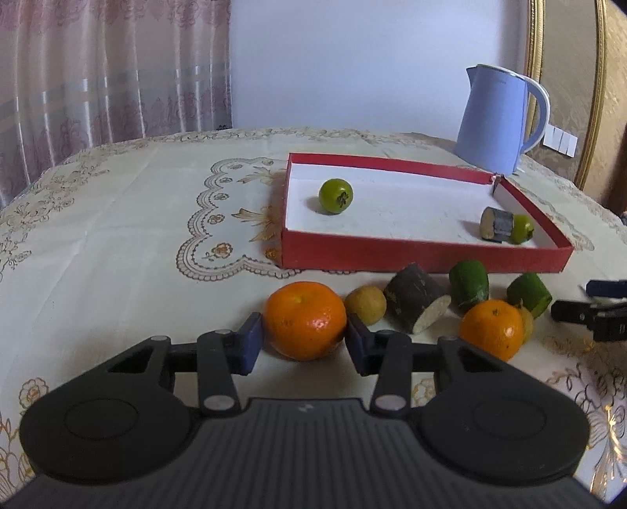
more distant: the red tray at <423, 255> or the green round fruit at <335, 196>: the green round fruit
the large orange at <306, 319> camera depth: 5.3 inches
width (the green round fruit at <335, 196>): 1.3 inches
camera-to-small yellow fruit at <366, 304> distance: 6.8 inches
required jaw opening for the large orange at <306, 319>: 1.6 inches
